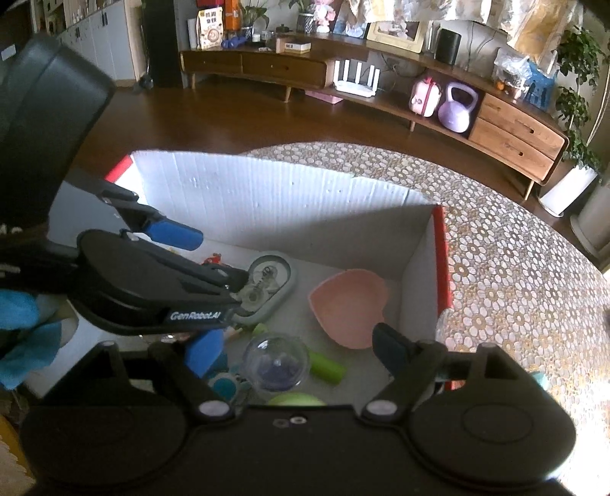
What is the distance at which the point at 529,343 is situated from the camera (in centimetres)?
23.5

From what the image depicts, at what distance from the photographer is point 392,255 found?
24.6 centimetres

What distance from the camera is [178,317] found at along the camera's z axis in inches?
4.28

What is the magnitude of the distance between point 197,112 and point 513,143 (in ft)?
6.107

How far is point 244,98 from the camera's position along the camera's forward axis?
1688mm

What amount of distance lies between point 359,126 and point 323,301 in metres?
1.521

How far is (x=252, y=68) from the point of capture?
1.497 m

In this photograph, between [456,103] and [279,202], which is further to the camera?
[456,103]

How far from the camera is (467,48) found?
106.8 cm

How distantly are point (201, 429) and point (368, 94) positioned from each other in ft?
5.671

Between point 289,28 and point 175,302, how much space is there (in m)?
2.016

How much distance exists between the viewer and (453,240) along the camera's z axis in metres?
0.321

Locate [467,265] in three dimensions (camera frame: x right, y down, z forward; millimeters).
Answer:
(202, 6, 298)

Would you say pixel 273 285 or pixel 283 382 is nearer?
pixel 283 382

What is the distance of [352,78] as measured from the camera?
143.0 cm

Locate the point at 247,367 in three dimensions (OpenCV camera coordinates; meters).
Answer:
(-0.031, 0.064, 0.160)

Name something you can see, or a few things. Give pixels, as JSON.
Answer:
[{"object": "tablecloth", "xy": [553, 343]}]

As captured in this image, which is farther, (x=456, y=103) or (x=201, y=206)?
(x=456, y=103)
